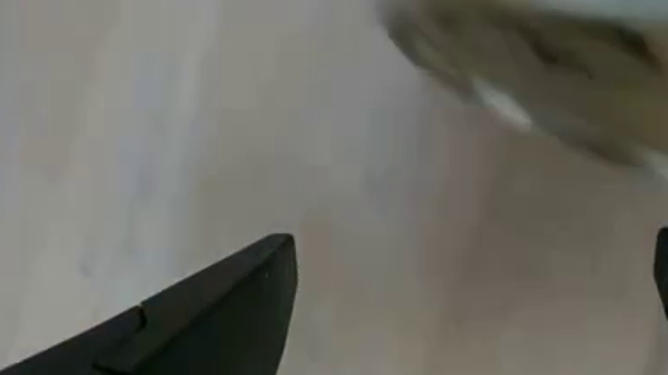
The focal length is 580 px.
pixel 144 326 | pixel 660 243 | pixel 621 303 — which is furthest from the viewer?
pixel 621 303

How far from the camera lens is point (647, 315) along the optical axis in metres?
0.12

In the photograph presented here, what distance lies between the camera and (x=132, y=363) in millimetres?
65

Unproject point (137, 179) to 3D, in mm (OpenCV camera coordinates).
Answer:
(-43, -2, 136)

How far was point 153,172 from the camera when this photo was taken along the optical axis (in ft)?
0.44

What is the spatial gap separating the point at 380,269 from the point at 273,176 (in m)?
0.03

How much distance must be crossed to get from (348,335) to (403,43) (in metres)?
0.07

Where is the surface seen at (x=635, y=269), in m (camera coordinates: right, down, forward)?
(0.066, 0.018, 0.118)

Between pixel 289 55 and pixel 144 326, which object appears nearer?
pixel 144 326

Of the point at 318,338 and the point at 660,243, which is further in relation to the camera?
the point at 318,338

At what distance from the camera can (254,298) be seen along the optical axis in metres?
0.09

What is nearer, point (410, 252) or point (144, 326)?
point (144, 326)

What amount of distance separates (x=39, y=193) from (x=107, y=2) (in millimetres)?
46

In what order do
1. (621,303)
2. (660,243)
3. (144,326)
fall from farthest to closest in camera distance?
(621,303) → (660,243) → (144,326)

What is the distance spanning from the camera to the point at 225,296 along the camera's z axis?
0.08m

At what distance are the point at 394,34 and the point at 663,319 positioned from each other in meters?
0.09

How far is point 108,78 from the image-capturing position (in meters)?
0.14

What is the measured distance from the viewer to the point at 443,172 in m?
0.12

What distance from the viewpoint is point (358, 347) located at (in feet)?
0.43

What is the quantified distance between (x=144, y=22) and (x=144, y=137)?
0.084 feet

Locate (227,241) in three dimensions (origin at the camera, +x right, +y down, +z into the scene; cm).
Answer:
(-2.3, 1.2, 13.4)

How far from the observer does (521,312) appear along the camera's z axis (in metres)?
0.12

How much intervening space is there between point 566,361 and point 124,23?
12.3cm
